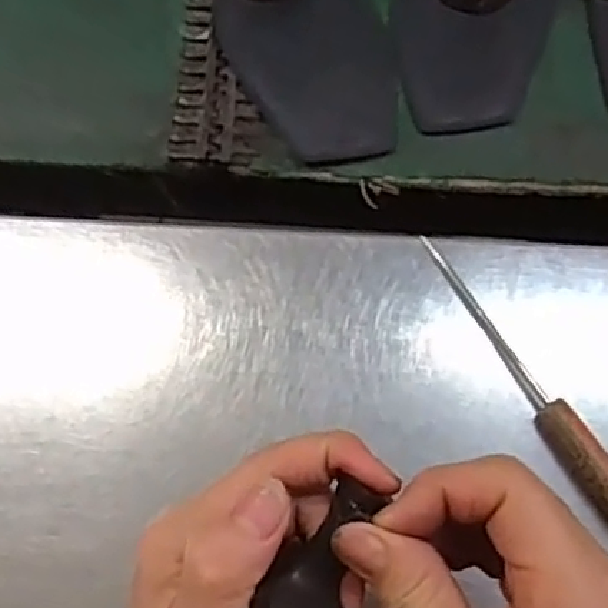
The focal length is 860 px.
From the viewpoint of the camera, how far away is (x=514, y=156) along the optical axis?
1.484ft

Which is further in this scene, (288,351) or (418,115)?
(418,115)

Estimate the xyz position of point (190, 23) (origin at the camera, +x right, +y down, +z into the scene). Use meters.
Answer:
(-0.060, -0.149, 0.485)

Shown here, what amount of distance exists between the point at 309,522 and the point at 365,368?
140 mm

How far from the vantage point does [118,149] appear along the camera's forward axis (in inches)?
18.39

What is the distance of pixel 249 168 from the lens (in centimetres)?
46.2

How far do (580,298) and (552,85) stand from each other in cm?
12.3

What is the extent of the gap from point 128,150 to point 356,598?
0.28 meters

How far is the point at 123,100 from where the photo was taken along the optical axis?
47.2 centimetres

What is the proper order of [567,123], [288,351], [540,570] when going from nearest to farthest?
[540,570]
[288,351]
[567,123]

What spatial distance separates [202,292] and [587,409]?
0.630ft

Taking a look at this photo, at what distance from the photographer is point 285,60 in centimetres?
47.5

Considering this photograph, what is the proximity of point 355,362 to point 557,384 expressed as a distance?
0.314 ft

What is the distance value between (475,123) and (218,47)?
5.62 inches

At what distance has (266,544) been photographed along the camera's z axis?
239 millimetres

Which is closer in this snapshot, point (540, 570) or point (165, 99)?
point (540, 570)

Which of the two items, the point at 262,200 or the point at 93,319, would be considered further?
the point at 262,200

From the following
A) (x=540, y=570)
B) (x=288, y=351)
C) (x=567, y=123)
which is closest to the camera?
(x=540, y=570)

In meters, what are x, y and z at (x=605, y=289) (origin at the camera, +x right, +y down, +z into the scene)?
(0.147, -0.006, 0.412)

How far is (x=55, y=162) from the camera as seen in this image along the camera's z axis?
1.544 ft

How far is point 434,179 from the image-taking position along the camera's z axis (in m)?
0.45

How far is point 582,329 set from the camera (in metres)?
0.41

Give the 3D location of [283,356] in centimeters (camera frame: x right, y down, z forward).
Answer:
(-0.9, 2.6, 41.0)
